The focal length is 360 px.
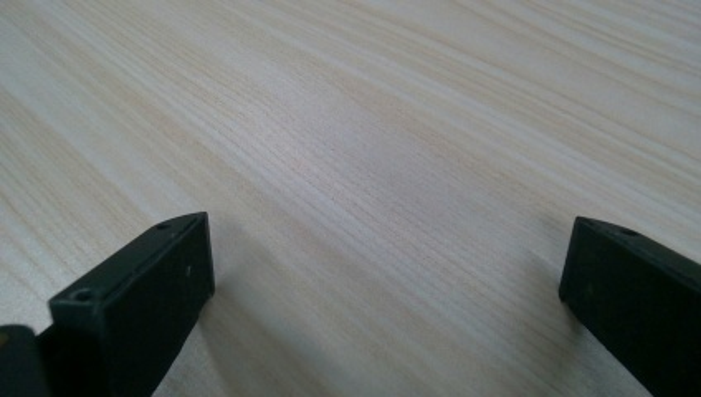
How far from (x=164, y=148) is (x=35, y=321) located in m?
0.058

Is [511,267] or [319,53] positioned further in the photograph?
[319,53]

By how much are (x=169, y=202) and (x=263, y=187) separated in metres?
0.029

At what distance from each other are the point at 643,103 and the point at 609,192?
43 mm

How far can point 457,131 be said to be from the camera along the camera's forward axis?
0.120 m

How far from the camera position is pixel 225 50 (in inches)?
5.43

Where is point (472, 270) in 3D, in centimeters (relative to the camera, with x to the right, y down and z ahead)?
(3.4, 2.0, 9.9)

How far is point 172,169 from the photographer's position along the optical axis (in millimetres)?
114

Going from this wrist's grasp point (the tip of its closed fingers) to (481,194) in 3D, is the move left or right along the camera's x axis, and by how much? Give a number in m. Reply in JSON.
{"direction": "right", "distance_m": 0.031}

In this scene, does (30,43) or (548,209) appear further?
(30,43)

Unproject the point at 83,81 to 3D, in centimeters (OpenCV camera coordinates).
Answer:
(-9.8, -4.3, 13.1)

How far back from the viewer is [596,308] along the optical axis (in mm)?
73

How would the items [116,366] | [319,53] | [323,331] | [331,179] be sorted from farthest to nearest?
[319,53] > [331,179] > [323,331] > [116,366]

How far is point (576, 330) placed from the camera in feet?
0.302

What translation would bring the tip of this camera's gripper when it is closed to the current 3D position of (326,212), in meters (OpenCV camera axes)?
(-0.016, -0.002, -0.005)

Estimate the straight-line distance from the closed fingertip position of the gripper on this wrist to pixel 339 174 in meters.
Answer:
0.018

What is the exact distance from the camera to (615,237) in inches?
2.71

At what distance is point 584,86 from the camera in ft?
0.425

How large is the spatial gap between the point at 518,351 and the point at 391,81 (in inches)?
3.71

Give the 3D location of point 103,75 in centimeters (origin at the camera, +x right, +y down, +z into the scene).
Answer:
(-9.2, -4.6, 13.3)

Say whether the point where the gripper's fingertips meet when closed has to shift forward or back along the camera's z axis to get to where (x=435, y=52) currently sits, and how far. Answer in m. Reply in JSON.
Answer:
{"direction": "forward", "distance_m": 0.025}

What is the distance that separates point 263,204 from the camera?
0.355 feet

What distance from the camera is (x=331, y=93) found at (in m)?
0.128

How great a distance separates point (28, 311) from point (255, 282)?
0.196 ft

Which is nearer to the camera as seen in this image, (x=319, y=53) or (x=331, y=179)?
(x=331, y=179)

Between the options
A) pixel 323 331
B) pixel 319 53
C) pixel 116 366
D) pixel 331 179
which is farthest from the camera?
pixel 319 53

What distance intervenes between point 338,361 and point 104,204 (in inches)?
3.30
